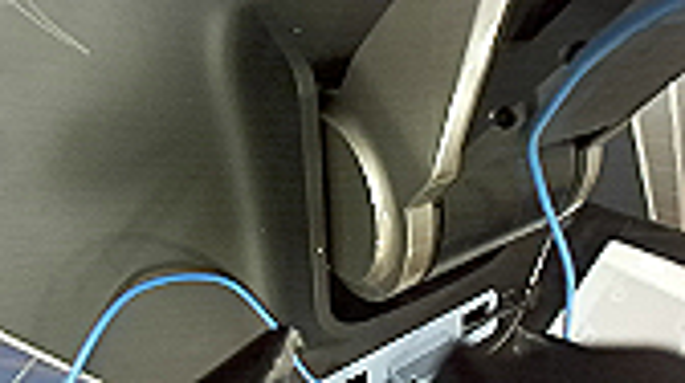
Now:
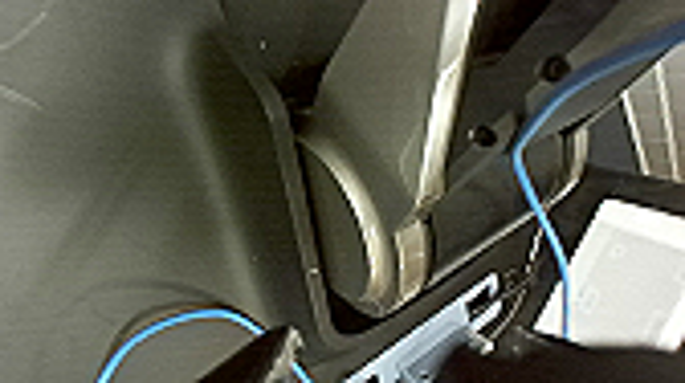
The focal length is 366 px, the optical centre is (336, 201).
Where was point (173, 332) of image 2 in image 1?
[173, 289]
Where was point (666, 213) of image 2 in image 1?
[673, 262]
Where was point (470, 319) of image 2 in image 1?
[465, 333]
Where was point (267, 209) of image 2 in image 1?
[283, 182]
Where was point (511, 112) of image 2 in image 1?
[532, 95]
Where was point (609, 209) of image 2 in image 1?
[614, 251]
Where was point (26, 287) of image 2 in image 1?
[46, 221]
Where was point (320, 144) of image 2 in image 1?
[343, 120]
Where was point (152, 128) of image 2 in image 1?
[186, 89]
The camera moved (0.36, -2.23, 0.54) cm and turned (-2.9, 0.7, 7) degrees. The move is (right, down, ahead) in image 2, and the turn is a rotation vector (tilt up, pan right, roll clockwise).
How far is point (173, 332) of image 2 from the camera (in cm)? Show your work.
Match in image 1: (173, 289)
Lens distortion: small
Corrected for the turn = (173, 289) rotated by (2.9, -0.7, -7) degrees = (180, 289)
Disparity in y = 289 - 332 = -43 px
Pixels from centre = 289 - 201 = 88 px
Depth = (focal length * move down - pixels from centre * move ahead) / disparity = (366 * (-2.23) - 88 * 0.54) / (-43) = (-816.18 - 47.52) / (-43) = -863.7 / (-43) = 20.1 cm
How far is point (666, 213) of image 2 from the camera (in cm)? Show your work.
Match in image 1: (673, 262)
Lens distortion: small
Corrected for the turn = (673, 262) rotated by (2.9, -0.7, -7) degrees = (667, 202)
Disparity in y = 202 - 213 = -11 px
Pixels from centre = 202 - 201 = 1 px
Depth = (focal length * move down - pixels from centre * move ahead) / disparity = (366 * (-2.23) - 1 * 0.54) / (-11) = (-816.18 - 0.54) / (-11) = -816.72 / (-11) = 74.2 cm
